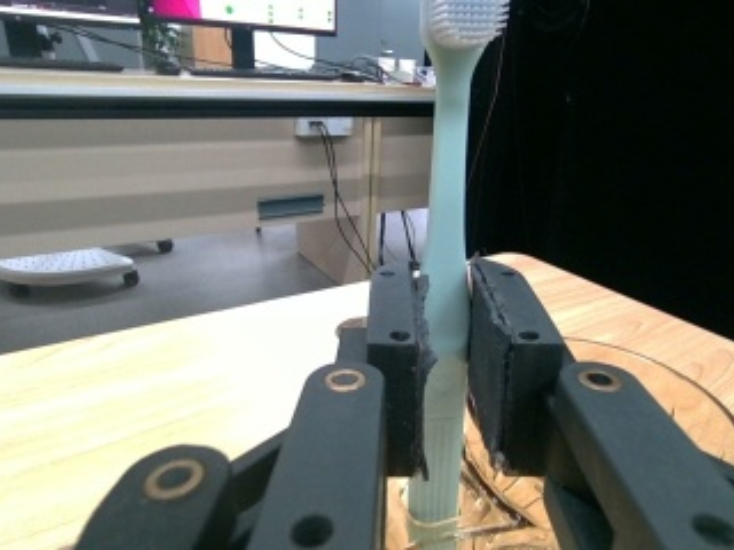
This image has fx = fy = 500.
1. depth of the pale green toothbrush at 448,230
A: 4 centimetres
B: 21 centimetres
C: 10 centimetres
C
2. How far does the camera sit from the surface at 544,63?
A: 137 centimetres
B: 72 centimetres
A
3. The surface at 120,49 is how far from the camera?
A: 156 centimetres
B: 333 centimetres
A
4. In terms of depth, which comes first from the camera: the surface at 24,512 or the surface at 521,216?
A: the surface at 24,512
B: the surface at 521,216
A
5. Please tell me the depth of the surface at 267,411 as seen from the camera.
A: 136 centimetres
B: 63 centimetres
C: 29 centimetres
C
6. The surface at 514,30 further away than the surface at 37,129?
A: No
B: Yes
B
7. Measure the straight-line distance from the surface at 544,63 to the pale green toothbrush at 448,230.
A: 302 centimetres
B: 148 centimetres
B
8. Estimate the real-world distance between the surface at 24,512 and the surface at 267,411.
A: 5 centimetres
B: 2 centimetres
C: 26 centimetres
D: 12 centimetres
D
